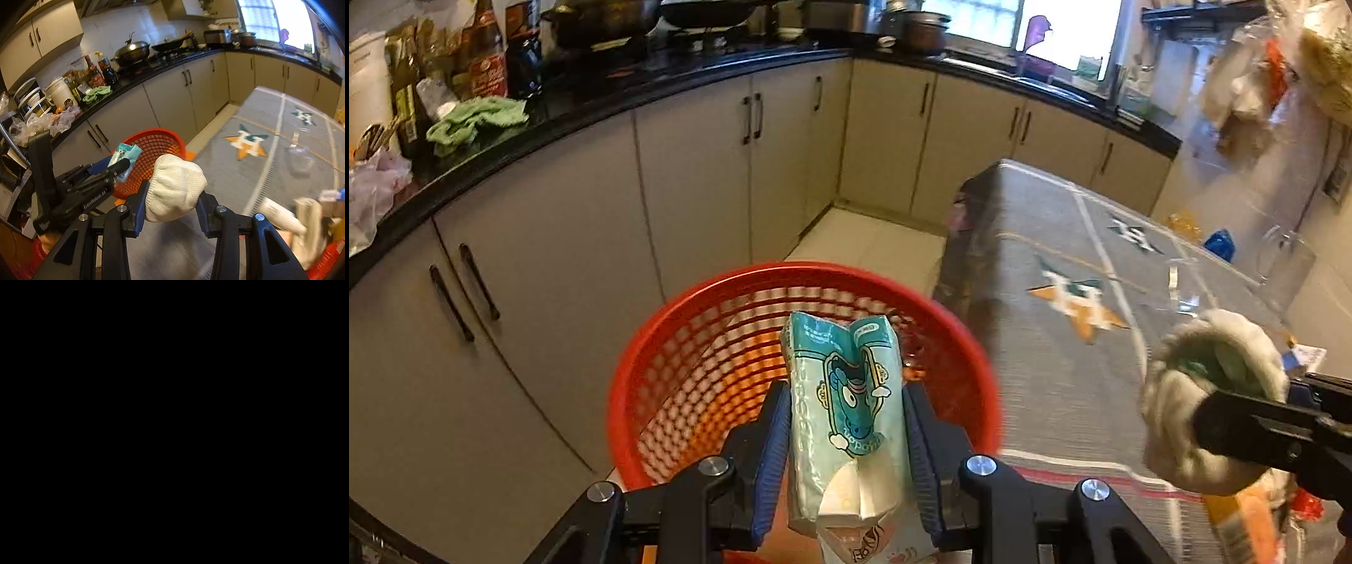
Ranking pixel (275, 108) and the balled white cloth near (174, 187) by depth, the farther comes out as pixel (275, 108).
Ranking pixel (75, 143) and pixel (265, 146) by depth, the farther comes out as pixel (75, 143).
Ranking pixel (268, 165) and pixel (81, 122) by depth, the farther comes out as pixel (81, 122).
Ranking pixel (70, 146) and pixel (151, 228) by depth, the farther comes out as pixel (70, 146).
From pixel (75, 143) to pixel (81, 122) it is 12.1 centimetres.
